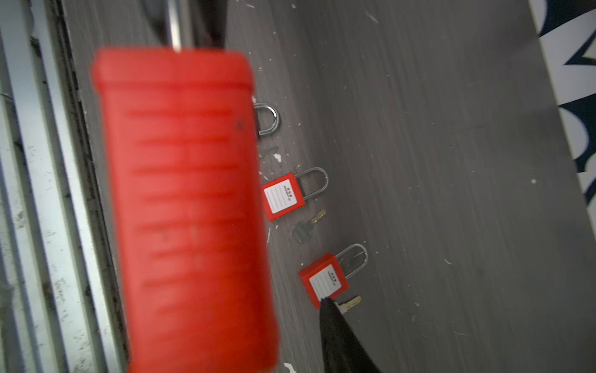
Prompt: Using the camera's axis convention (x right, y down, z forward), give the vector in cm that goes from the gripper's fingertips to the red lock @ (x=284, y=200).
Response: (0.1, -3.8, 13.8)

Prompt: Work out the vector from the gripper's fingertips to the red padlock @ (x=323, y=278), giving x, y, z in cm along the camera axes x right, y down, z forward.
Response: (4.5, 4.5, 13.9)

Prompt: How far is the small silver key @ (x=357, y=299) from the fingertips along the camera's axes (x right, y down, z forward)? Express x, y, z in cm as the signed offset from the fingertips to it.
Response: (9.1, 8.0, 16.5)

